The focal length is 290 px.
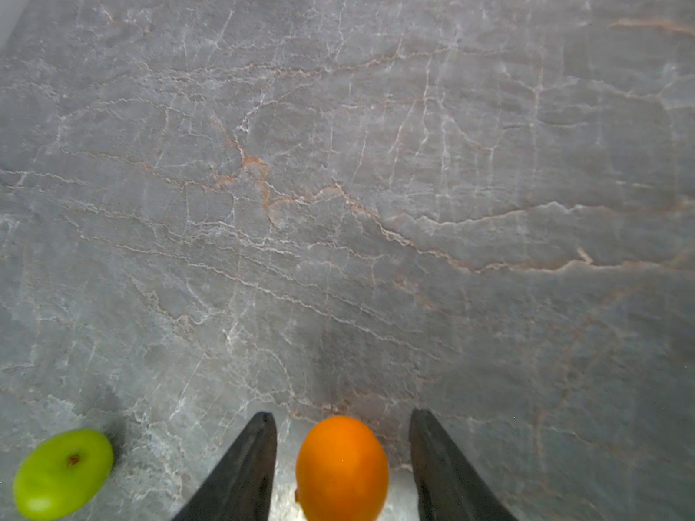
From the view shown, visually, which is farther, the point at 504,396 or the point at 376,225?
the point at 376,225

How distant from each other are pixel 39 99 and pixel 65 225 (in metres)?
0.104

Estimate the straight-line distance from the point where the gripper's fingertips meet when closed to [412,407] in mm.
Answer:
35

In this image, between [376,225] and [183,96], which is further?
[183,96]

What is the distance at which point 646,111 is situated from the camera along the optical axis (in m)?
0.114

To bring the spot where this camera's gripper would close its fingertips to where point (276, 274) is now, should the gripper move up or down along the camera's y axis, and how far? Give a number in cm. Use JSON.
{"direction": "up", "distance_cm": 4.4}

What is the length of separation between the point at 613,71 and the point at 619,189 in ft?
0.153

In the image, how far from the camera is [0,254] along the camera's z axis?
186 mm

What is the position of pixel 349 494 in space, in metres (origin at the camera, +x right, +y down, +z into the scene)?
(0.000, 0.067, 0.089)

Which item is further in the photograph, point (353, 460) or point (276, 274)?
point (276, 274)

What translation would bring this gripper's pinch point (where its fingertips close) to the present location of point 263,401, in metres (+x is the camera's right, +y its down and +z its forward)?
(-0.034, 0.009, 0.034)

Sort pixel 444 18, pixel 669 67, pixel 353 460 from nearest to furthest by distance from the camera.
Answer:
1. pixel 353 460
2. pixel 669 67
3. pixel 444 18

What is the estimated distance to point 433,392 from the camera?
0.114 meters

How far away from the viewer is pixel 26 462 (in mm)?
120

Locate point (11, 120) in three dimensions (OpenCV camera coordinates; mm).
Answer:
(-247, -97, 208)

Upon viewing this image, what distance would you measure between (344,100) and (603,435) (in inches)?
6.43

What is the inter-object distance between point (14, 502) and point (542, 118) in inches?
12.27

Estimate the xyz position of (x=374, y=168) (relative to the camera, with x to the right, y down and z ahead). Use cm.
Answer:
(1.2, -4.0, 13.5)

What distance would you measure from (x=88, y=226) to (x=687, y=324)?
0.923 ft

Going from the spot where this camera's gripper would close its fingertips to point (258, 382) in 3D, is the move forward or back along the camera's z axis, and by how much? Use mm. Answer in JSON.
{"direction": "forward", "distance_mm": 36}

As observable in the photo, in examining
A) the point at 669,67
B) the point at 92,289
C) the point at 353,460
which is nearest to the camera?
the point at 353,460

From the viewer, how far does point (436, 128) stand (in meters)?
0.132

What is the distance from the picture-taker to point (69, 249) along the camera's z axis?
0.565ft

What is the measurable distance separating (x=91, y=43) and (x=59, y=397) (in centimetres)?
21.9

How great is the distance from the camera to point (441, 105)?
0.133m

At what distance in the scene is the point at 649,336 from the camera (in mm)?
102

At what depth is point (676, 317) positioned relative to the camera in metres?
0.101
